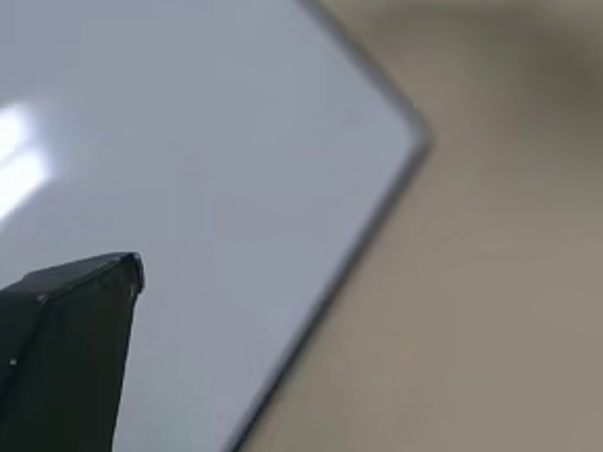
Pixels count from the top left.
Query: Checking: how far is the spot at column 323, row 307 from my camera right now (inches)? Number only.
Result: 12.0
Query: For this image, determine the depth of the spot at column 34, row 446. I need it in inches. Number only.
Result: 2.8
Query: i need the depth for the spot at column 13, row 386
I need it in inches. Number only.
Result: 2.7
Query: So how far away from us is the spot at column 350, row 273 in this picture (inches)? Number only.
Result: 12.6
